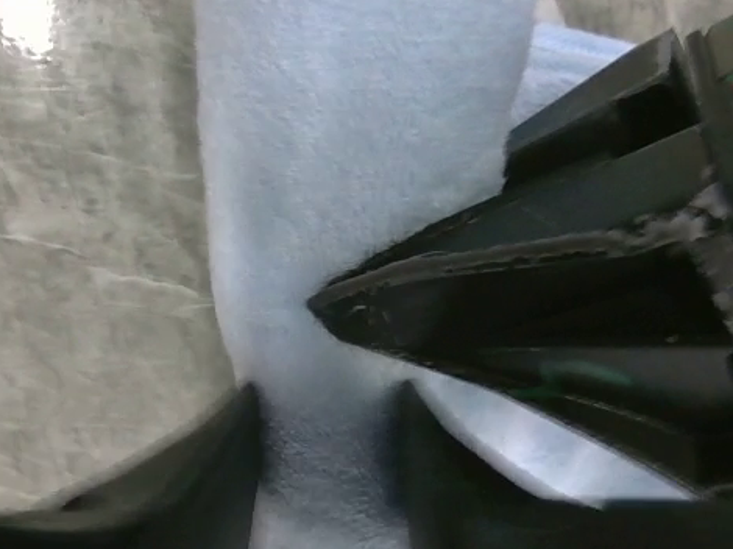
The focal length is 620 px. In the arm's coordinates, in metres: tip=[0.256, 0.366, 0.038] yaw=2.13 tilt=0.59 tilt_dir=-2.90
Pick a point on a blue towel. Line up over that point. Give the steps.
Blue towel: at (368, 72)
Spot straight below the gripper: (330, 390)
Error right in the image ≈ 0.003 m
Error up in the image ≈ 0.071 m
Image right, in the arm's axes = (cos(yaw), sin(yaw)) = (cos(2.13), sin(2.13)) = (-0.531, 0.848)
Image up, in the arm's axes = (-sin(yaw), cos(yaw)) = (-0.848, -0.531)
Move = error right × image right + error up × image up = 0.003 × (-0.531, 0.848) + 0.071 × (-0.848, -0.531) = (-0.062, -0.035) m
Target = tip + move = (0.256, 0.366) + (-0.062, -0.035) = (0.194, 0.331) m
Length of the move = √((-0.062)² + (-0.035)²) = 0.071 m
Lined up before the move (within 0.02 m)? 0.071 ≥ 0.02, so no
